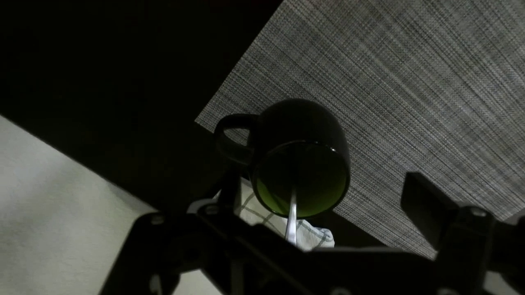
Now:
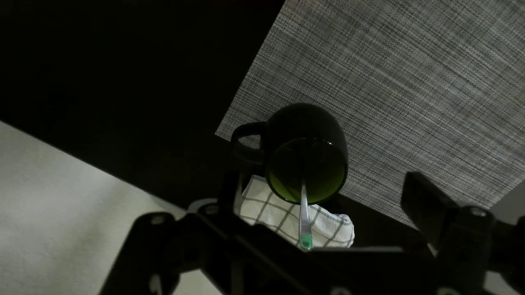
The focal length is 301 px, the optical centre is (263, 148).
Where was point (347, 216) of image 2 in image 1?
[329, 231]
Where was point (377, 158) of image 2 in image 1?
[372, 172]
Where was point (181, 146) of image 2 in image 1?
[153, 129]
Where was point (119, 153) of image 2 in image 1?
[75, 128]
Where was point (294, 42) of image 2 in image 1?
[305, 27]
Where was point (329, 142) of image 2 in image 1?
[333, 149]
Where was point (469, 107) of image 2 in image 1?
[478, 131]
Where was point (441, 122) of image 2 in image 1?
[447, 143]
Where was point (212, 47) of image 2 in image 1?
[206, 16]
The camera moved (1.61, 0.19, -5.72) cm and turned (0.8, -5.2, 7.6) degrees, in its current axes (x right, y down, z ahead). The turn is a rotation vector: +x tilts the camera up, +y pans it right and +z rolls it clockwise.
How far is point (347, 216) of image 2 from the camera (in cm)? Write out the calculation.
Same point in image 1: (329, 231)
Lens distortion: small
Without the rotation = (329, 231) rotated by (-0.8, 5.2, -7.6) degrees = (370, 226)
Disparity in x = 370 - 347 = 23 px
Pixels from centre = 370 - 263 = 107 px
Depth = (focal length · move right - pixels from centre · move ahead) / disparity = (301 · 1.61 - 107 · (-5.72)) / 23 = (484.61 - (-612.04)) / 23 = 1096.65 / 23 = 47.7 cm
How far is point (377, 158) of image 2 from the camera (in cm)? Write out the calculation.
Same point in image 1: (372, 172)
Lens distortion: small
Without the rotation = (372, 172) rotated by (-0.8, 5.2, -7.6) degrees = (407, 160)
Disparity in x = 407 - 377 = 30 px
Pixels from centre = 407 - 263 = 144 px
Depth = (focal length · move right - pixels from centre · move ahead) / disparity = (301 · 1.61 - 144 · (-5.72)) / 30 = (484.61 - (-823.68)) / 30 = 1308.29 / 30 = 43.6 cm
